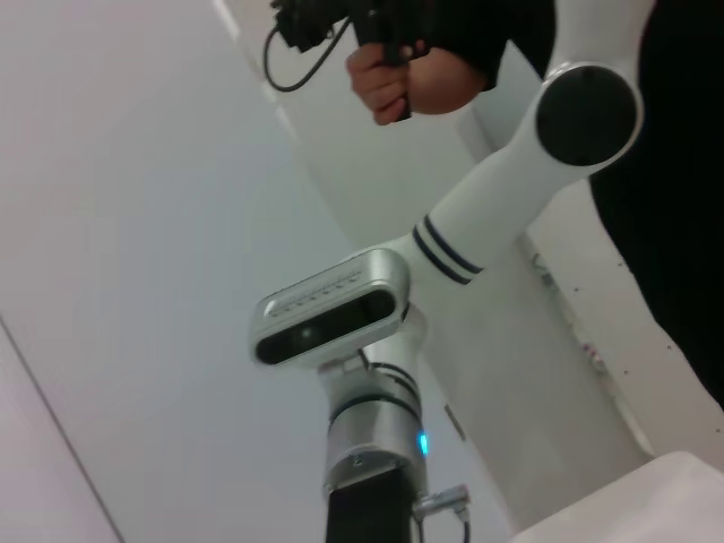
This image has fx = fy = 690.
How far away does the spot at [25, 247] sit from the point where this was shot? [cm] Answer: approx. 76 centimeters
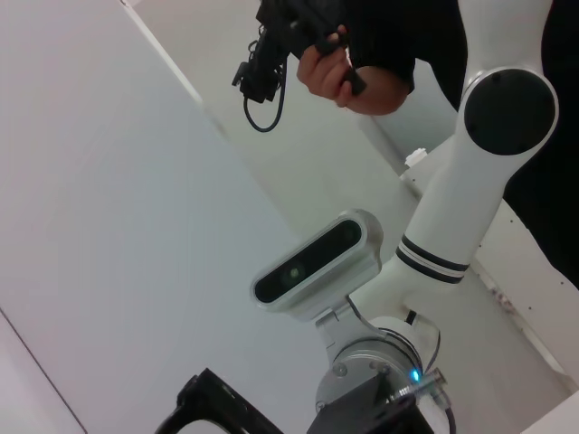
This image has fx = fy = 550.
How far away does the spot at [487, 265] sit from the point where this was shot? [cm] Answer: approx. 187 centimeters
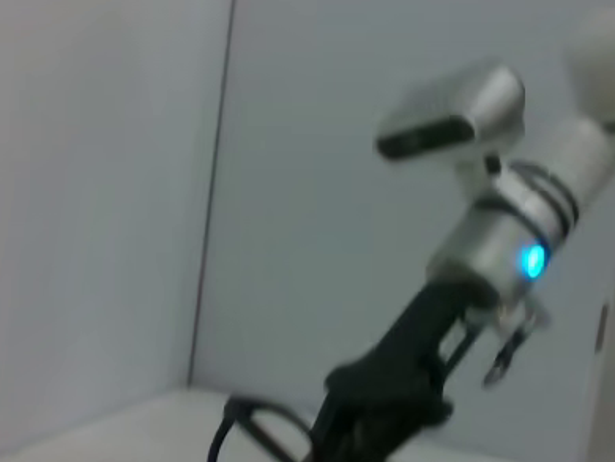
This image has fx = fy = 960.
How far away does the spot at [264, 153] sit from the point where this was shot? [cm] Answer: approx. 93 centimeters
